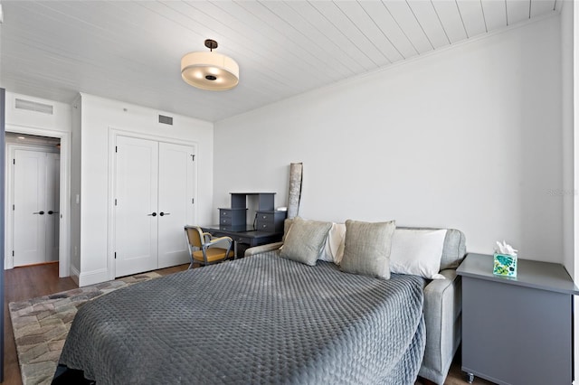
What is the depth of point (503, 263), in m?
1.83
